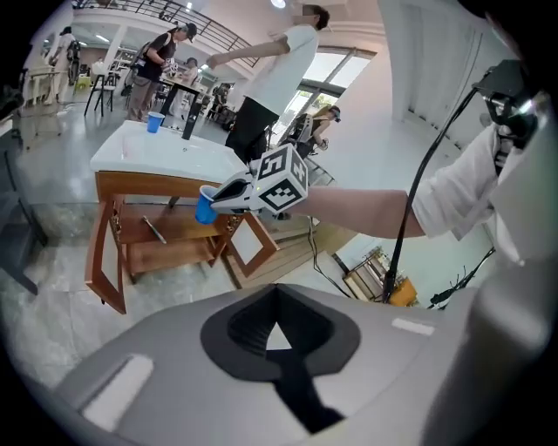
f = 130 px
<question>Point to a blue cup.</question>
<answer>(205, 206)</answer>
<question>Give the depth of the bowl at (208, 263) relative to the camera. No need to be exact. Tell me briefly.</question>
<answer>I can't spot any bowl.</answer>
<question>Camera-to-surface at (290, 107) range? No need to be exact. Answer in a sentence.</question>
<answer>Looking through the camera, the surface at (290, 107) is about 3.0 metres away.</answer>
